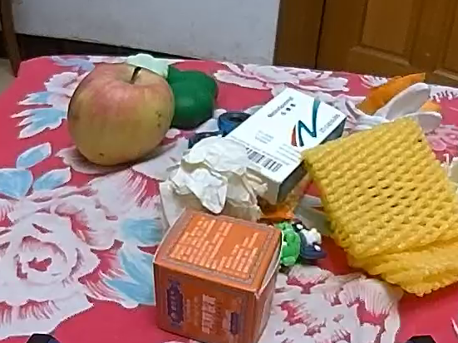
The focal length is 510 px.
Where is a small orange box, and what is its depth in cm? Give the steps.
Position in the image: (217, 264)
Opposite edges: (199, 339), (227, 216)
Apparent size = √((227 - 199)² + (339 - 216)²) = 126 px
Physical size ≈ 5.9 cm
Distance = focal length · physical size / apparent size = 510 · 5.9 / 126 = 23.9 cm
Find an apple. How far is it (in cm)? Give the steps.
Position in the image: (120, 110)
Opposite edges: (107, 165), (132, 65)
Apparent size = √((132 - 107)² + (165 - 65)²) = 103 px
Physical size ≈ 7.1 cm
Distance = focal length · physical size / apparent size = 510 · 7.1 / 103 = 35.2 cm
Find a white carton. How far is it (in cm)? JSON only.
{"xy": [291, 121], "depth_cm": 33.4}
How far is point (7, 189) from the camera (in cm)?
32.8
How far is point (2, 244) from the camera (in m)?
0.28
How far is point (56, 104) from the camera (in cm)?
44.1
